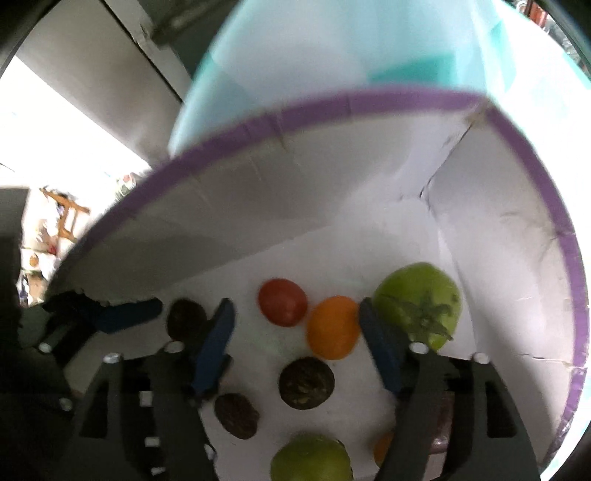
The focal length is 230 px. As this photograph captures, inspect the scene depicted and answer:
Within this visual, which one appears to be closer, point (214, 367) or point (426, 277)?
point (214, 367)

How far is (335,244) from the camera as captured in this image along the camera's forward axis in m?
0.189

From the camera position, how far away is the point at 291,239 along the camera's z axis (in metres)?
0.197

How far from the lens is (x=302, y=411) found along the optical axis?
160mm

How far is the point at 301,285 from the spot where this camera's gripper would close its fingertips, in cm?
5.6

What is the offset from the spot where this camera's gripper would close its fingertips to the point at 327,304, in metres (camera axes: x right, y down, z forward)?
(0.020, 0.006, 0.037)

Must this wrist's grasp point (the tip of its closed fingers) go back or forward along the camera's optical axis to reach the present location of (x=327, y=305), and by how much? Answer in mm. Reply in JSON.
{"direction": "forward", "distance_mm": 37}

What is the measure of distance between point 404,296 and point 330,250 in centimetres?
7.3

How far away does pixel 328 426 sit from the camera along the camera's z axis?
0.152m

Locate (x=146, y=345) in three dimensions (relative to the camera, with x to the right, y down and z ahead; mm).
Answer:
(-171, 110, 194)

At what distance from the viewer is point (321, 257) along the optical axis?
188 millimetres

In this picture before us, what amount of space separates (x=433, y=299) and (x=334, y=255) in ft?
0.288

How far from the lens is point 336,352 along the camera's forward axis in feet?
0.506

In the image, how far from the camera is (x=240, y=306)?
0.189 m

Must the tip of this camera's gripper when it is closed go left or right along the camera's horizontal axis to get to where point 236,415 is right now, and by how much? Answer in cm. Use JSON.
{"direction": "left", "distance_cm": 5.4}

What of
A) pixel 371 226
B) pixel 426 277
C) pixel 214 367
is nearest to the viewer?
pixel 214 367

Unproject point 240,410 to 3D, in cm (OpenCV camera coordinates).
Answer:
(-5.0, 13.9, 15.2)

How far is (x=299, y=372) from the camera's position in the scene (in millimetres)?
152

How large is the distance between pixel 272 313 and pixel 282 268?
0.041 metres

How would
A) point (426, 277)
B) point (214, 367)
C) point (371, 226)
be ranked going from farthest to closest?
point (371, 226) > point (426, 277) > point (214, 367)

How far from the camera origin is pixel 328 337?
0.156m

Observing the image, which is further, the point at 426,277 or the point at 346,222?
the point at 346,222

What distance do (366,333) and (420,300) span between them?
2.28 inches

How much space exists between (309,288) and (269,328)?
0.157 feet

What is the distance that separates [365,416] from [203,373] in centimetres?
15.9

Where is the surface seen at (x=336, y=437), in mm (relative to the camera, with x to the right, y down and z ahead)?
(34, 170, 148)
